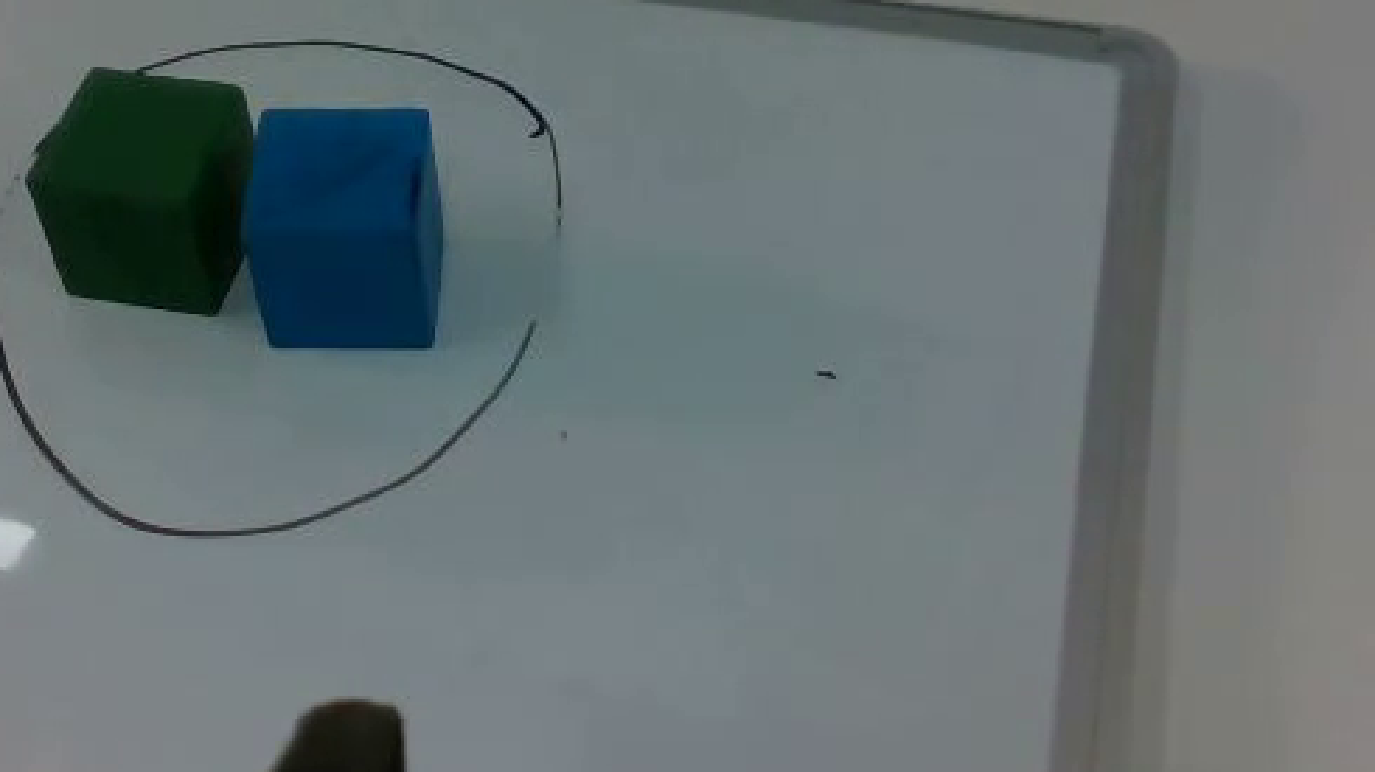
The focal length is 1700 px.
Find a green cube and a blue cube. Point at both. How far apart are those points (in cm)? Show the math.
Green cube: pixel (136, 181), depth ≈ 47.9 cm
Blue cube: pixel (343, 237), depth ≈ 45.7 cm
Difference across the image ≈ 6.2 cm
Depth difference = 47.9 - 45.7 = 2.2 cm
Distance = sqrt(difference across the image^2 + depth difference^2) = sqrt(6.2^2 + 2.2^2) = 6.6 cm
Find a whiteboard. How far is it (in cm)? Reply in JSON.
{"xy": [730, 624], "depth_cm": 43.0}
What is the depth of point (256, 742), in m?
0.417
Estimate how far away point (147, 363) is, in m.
0.501
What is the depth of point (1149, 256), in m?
0.504
